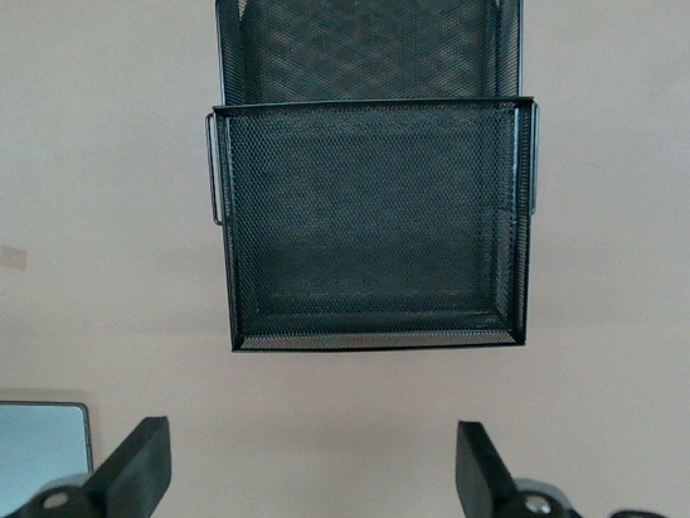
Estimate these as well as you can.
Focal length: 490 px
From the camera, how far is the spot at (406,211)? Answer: 536 millimetres.
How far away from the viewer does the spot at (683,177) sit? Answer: 527 millimetres.
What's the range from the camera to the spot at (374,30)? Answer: 503 millimetres.
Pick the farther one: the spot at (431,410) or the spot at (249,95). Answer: The spot at (431,410).
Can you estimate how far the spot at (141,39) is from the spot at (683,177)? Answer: 605 millimetres.
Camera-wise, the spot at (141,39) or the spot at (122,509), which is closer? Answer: The spot at (122,509).
